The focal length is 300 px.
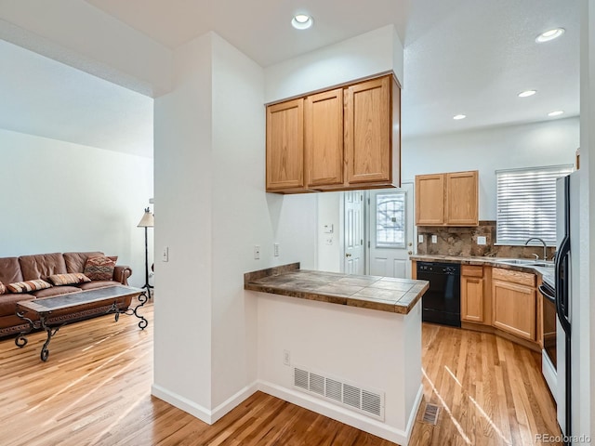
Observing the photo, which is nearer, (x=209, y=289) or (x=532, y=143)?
(x=209, y=289)

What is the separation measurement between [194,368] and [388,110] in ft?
7.66

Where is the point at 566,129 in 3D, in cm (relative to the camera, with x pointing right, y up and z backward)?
(353, 123, -388)

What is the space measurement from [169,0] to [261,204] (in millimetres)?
1510

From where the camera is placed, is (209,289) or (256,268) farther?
(256,268)

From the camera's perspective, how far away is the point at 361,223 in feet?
17.7

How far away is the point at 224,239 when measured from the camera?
87.0 inches

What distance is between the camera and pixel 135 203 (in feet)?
19.9

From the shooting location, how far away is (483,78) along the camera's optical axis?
114 inches

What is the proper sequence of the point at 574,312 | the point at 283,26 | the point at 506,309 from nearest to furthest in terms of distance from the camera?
the point at 574,312 → the point at 283,26 → the point at 506,309

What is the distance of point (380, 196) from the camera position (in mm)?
5426

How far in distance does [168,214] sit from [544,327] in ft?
10.8

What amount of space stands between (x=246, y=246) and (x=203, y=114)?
41.5 inches

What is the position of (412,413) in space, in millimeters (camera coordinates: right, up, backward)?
(797, -1327, -2057)

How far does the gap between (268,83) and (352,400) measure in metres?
2.61

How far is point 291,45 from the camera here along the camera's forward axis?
2.29 metres

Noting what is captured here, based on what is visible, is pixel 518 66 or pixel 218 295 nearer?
pixel 218 295

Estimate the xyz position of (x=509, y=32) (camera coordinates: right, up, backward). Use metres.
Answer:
(1.55, 1.40, -2.17)

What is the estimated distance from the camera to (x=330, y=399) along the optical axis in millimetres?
2168

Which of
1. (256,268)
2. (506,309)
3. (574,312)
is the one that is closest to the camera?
(574,312)

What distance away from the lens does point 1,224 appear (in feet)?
14.3

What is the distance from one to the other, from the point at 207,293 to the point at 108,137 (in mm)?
4104

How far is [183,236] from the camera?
7.44 feet
